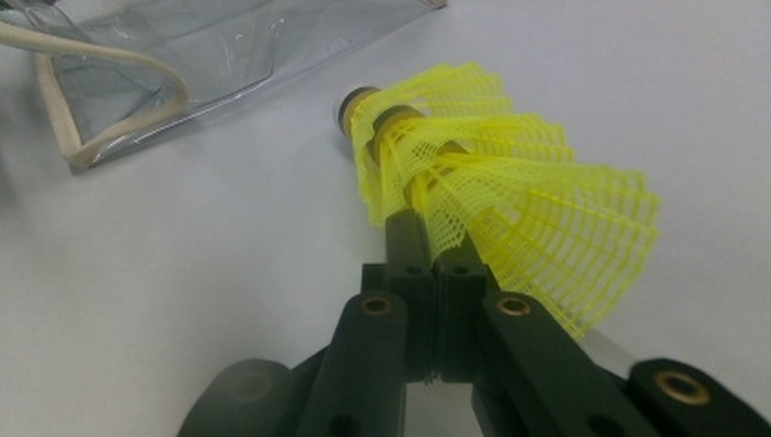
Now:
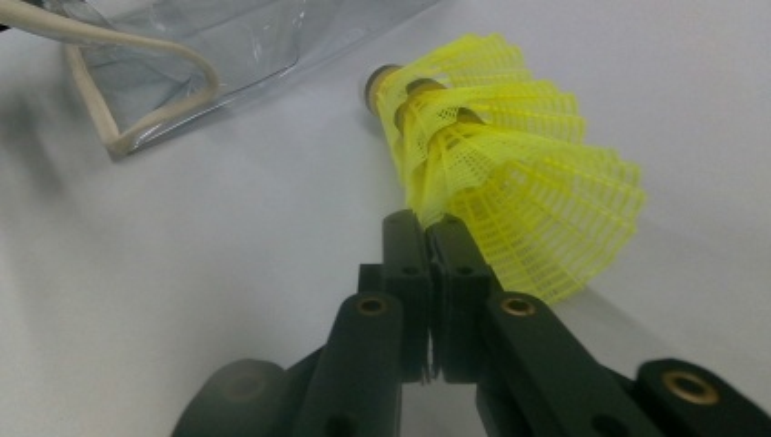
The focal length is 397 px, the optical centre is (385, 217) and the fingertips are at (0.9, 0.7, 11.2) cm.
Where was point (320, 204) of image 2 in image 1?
[289, 231]
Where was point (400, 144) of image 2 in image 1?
[376, 178]
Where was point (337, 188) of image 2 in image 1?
[307, 214]
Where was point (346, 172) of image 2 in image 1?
[317, 197]
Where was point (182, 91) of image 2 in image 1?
[152, 101]
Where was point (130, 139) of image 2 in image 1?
[91, 151]
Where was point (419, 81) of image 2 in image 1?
[395, 108]
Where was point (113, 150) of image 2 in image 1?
[73, 163]
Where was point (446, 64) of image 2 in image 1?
[423, 90]
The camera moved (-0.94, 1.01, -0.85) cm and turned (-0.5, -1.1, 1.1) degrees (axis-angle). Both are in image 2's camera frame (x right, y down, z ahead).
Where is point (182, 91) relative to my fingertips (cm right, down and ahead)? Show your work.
Match in image 1: (152, 101)
Lens distortion: small
Corrected for the turn = (152, 101) rotated by (0.5, 1.1, -1.1) degrees = (159, 103)
Parallax in x = 159 - 182 = -23 px
Pixels from centre = 159 - 385 = -226 px
Depth = (focal length * move right - pixels from centre * move ahead) / parallax = (397 * (-0.94) - (-226) * (-0.85)) / (-23) = (-373.18 - 192.1) / (-23) = -565.28 / (-23) = 24.6 cm
Right of the camera: about -12.7 cm
Down from the camera: about -7.9 cm
From the fingertips = (right, down, depth) - fingertips = (-12.7, -7.9, 24.6) - (0.9, 0.7, 11.2) = (-13.6, -8.6, 13.4) cm
Between the fingers? no
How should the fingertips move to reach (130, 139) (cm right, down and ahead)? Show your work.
Match in image 1: (91, 151)
Lens distortion: small
Corrected for the turn = (91, 151) rotated by (0.5, 1.1, -1.1) degrees = (101, 154)
Parallax in x = 101 - 130 = -29 px
Pixels from centre = 101 - 385 = -284 px
Depth = (focal length * move right - pixels from centre * move ahead) / parallax = (397 * (-0.94) - (-284) * (-0.85)) / (-29) = (-373.18 - 241.4) / (-29) = -614.58 / (-29) = 21.2 cm
Right of the camera: about -13.8 cm
Down from the camera: about -4.2 cm
From the fingertips = (right, down, depth) - fingertips = (-13.8, -4.2, 21.2) - (0.9, 0.7, 11.2) = (-14.7, -4.9, 10.0) cm
Between the fingers? no
